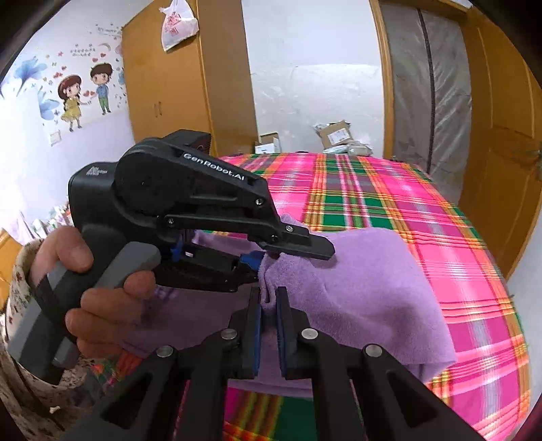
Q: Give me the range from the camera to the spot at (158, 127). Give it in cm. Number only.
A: 112.1
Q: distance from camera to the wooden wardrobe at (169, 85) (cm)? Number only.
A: 90.7
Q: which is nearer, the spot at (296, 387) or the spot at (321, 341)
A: spot at (321, 341)
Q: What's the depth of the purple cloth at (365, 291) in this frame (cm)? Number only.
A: 13.0
